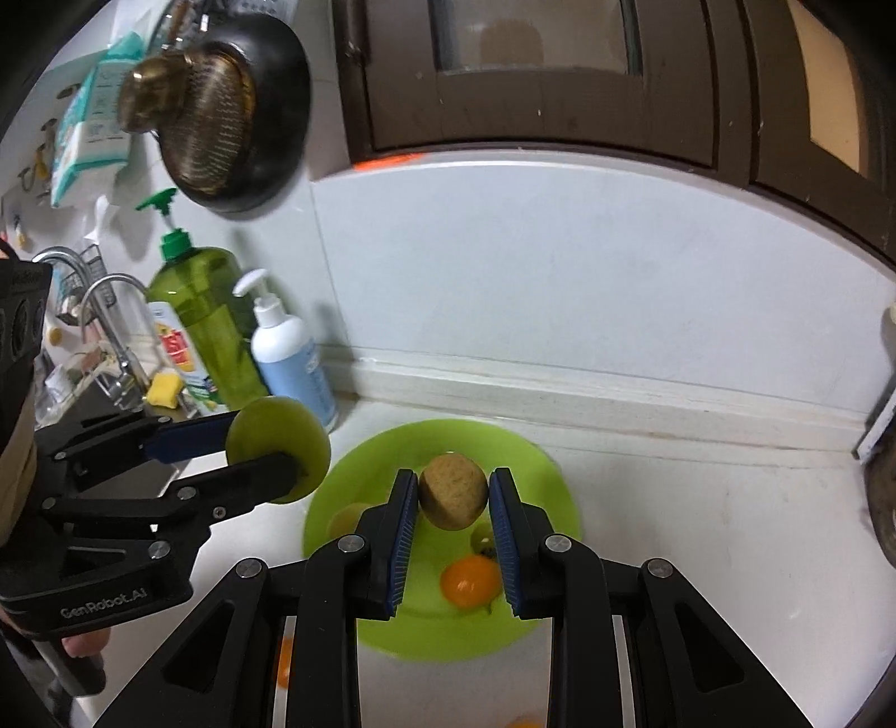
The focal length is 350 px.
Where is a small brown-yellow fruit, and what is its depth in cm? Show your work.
Pixel: (452, 481)
Edges: (453, 452), (453, 530)
Apparent size = 530 - 452 = 78 px
Actual size ~ 2.8 cm
Distance from the camera = focal length * actual size / apparent size = 350 * 2.8 / 78 = 12.6 cm
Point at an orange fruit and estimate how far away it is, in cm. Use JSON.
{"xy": [471, 582], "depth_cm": 19.5}
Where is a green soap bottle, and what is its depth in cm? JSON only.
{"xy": [206, 327], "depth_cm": 25.6}
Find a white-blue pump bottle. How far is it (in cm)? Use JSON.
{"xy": [284, 350], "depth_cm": 28.1}
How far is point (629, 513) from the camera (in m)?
0.26
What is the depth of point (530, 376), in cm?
33.2
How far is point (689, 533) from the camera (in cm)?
22.9
